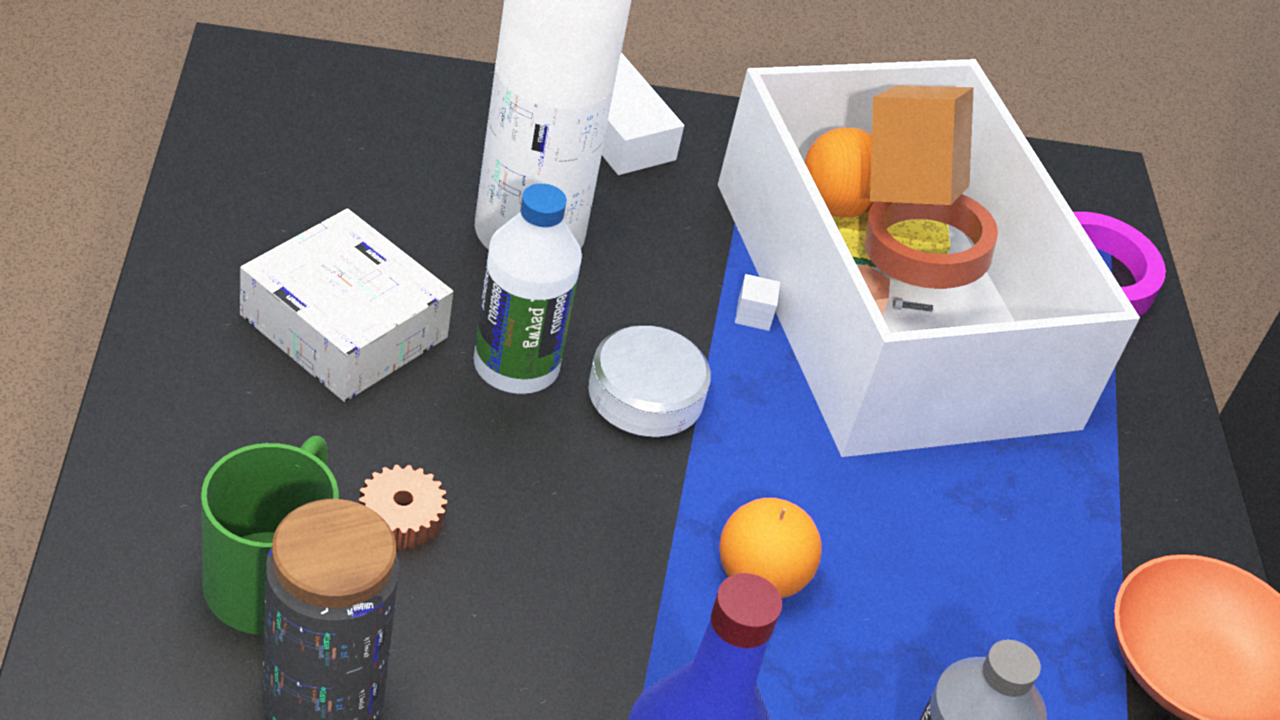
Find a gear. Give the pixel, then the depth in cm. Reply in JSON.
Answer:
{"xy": [407, 504], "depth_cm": 120.9}

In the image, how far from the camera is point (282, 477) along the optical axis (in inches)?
44.84

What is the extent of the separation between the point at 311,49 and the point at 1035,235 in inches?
24.59

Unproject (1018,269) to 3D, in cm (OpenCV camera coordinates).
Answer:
(29.9, -7.1, 143.1)

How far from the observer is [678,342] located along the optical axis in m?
1.318

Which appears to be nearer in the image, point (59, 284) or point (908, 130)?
point (908, 130)

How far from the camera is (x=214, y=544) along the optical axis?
108.2 cm

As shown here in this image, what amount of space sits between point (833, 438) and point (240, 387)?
0.426 m

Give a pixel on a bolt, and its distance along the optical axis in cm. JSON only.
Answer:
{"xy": [911, 305], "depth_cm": 142.8}

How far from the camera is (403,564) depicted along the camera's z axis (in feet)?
3.881

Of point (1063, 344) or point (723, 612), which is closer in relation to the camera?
point (723, 612)

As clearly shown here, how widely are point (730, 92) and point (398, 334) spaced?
1496 millimetres

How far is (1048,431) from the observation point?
53.70 inches

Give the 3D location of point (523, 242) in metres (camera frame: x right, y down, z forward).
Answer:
(-0.078, -0.079, 1.222)

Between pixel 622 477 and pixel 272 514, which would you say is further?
pixel 622 477

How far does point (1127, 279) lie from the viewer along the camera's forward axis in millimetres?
1509

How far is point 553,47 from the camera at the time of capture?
49.38 inches

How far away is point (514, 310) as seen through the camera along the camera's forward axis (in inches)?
49.12

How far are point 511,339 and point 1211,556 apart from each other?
527 millimetres
